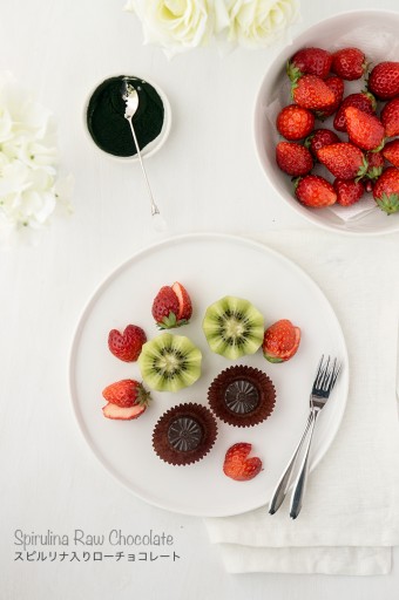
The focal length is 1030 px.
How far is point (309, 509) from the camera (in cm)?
82.4
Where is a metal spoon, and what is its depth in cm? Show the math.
Location: (128, 116)
Endpoints: (124, 80), (160, 229)
Size in pixels = √((160 − 124)² + (229 − 80)²) = 153 px
Physical size ≈ 12.2 cm
Distance = focal length × physical size ÷ size in pixels = 1030 × 12.2 ÷ 153 = 82.1 cm
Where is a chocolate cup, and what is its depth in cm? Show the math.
Location: (242, 396)
Endpoints: (208, 393), (275, 399)
Size in pixels = √((275 − 208)² + (399 − 393)²) = 67 px
Physical size ≈ 5.3 cm
Distance = focal length × physical size ÷ size in pixels = 1030 × 5.3 ÷ 67 = 81.5 cm
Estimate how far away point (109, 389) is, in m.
0.816
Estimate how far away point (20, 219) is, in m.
0.753
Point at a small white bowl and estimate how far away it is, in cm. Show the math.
Location: (149, 145)
Endpoints: (88, 95), (166, 140)
Size in pixels = √((166 − 88)² + (140 − 95)²) = 90 px
Physical size ≈ 7.2 cm
Distance = focal length × physical size ÷ size in pixels = 1030 × 7.2 ÷ 90 = 82.4 cm
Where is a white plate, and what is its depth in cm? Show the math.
Location: (204, 288)
Endpoints: (160, 506), (249, 241)
Size in pixels = √((249 − 160)² + (506 − 241)²) = 280 px
Physical size ≈ 22.6 cm
Distance = focal length × physical size ÷ size in pixels = 1030 × 22.6 ÷ 280 = 83.1 cm
